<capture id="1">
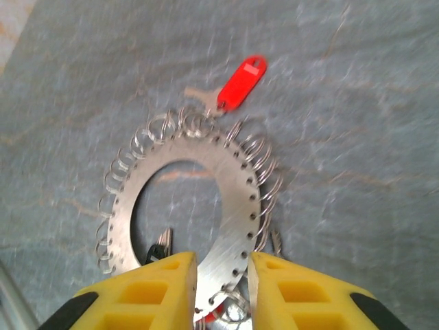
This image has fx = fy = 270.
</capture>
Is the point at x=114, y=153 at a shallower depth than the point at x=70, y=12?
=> Yes
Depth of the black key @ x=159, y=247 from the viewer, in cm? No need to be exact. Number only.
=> 20
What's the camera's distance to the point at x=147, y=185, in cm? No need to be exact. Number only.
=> 23
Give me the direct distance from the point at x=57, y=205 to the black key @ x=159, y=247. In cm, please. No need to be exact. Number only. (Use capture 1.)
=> 17
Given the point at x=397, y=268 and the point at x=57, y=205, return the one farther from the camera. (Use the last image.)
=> point at x=57, y=205
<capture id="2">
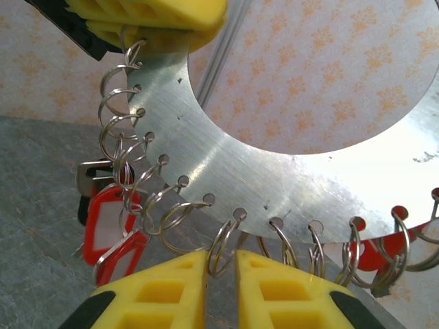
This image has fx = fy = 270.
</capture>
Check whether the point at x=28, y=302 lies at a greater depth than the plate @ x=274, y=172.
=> Yes
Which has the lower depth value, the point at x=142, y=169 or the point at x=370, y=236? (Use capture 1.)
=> point at x=370, y=236
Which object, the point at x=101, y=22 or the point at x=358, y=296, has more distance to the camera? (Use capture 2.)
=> point at x=358, y=296
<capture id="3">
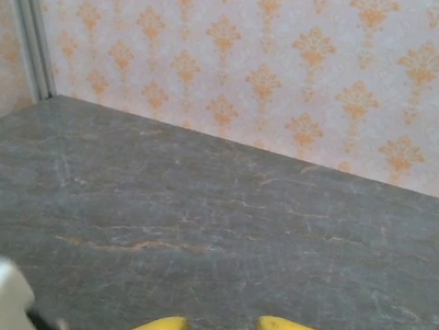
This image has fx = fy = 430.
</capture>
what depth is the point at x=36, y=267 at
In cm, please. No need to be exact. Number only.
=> 44
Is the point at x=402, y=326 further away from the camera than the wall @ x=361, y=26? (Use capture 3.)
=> No
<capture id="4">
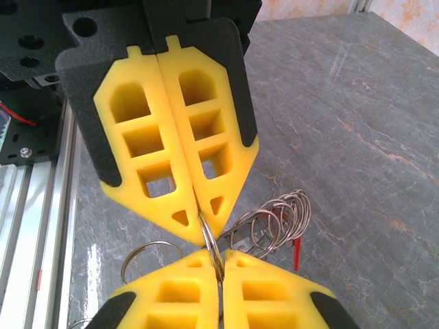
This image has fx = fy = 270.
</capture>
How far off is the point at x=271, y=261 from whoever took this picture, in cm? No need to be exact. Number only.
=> 28
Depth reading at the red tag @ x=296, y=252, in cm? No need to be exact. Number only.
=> 28
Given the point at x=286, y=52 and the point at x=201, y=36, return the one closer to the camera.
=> point at x=201, y=36
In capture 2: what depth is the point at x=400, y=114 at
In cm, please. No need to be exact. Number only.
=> 53
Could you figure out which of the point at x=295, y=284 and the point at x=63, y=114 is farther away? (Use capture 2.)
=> point at x=63, y=114
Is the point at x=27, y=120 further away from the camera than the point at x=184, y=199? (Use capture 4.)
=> Yes
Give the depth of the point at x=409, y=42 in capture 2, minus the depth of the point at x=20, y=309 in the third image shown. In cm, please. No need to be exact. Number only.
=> 41
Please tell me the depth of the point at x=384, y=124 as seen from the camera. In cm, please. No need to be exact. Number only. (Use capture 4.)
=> 42
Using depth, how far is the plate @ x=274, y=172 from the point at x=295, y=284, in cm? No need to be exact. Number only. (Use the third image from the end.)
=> 3
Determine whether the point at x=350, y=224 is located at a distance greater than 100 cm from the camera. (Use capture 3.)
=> No
